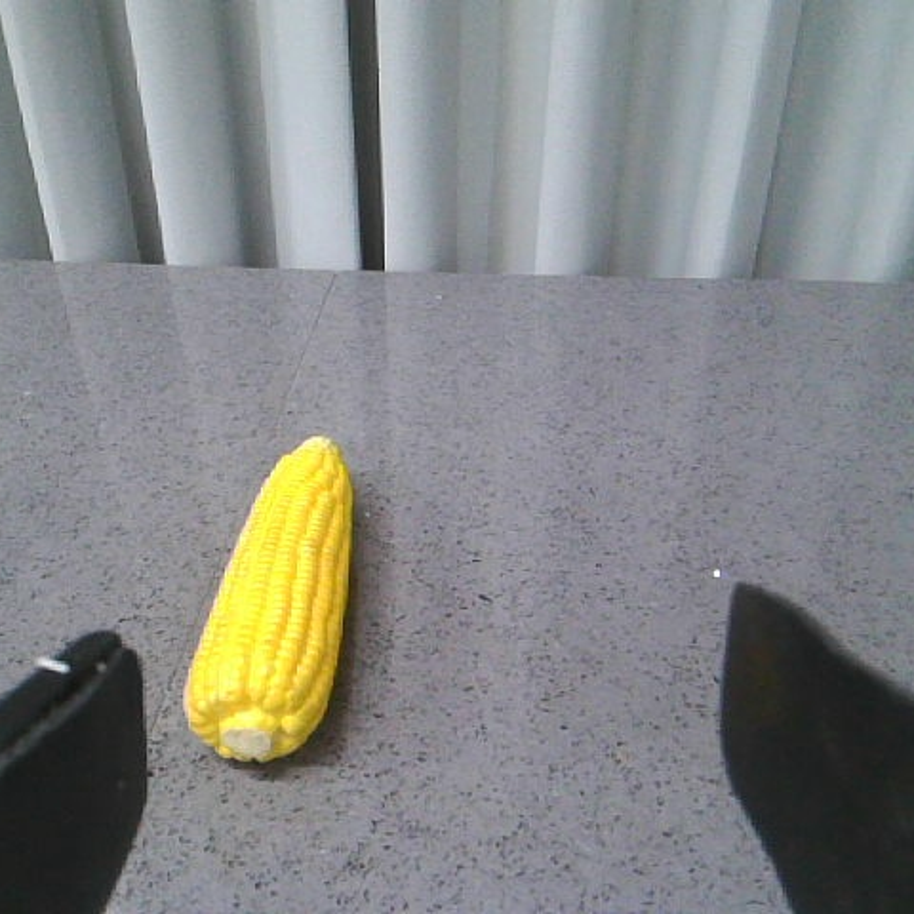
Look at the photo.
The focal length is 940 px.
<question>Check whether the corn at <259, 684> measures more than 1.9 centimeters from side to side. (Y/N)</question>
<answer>Y.</answer>
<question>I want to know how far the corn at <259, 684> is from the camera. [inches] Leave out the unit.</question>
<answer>12.6</answer>
